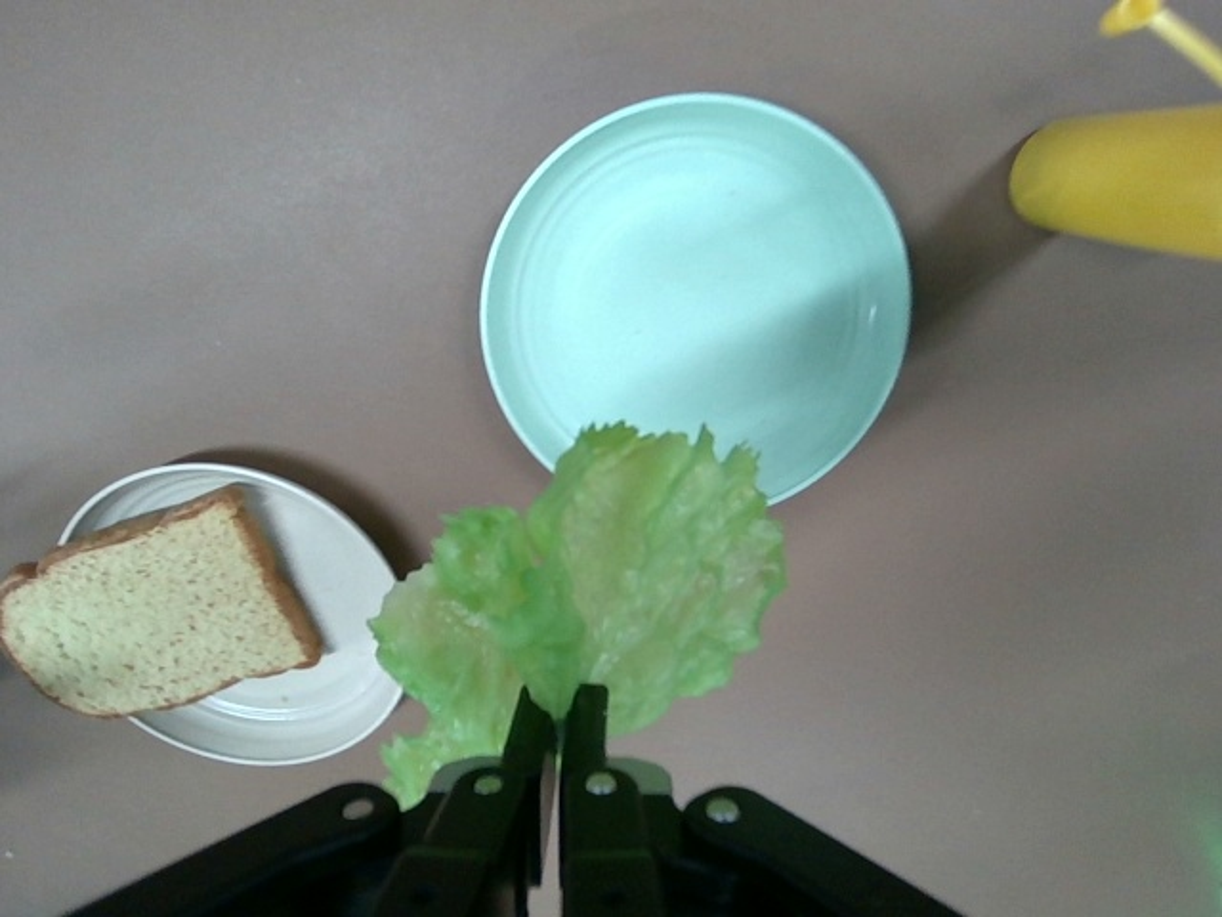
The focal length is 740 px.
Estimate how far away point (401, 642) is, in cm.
16.5
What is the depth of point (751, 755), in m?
0.475
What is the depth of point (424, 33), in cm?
32.3
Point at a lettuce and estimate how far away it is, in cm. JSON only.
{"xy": [638, 574], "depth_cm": 16.5}
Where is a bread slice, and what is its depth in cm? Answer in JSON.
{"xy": [159, 610], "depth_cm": 39.8}
